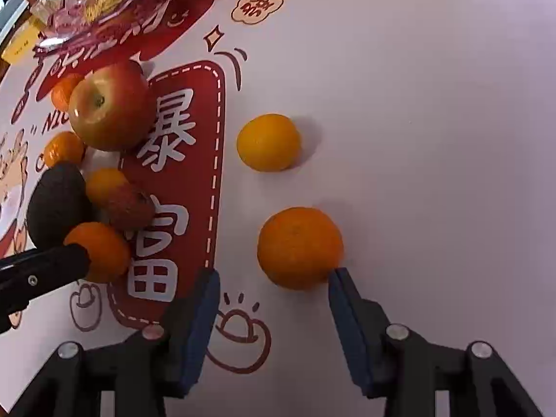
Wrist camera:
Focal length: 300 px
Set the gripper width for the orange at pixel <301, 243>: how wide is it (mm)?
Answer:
39 mm
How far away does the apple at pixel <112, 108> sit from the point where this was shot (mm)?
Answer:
174 mm
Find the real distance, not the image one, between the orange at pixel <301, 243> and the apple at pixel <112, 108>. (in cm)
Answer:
15.3 cm
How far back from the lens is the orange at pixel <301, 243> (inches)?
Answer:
5.0 in
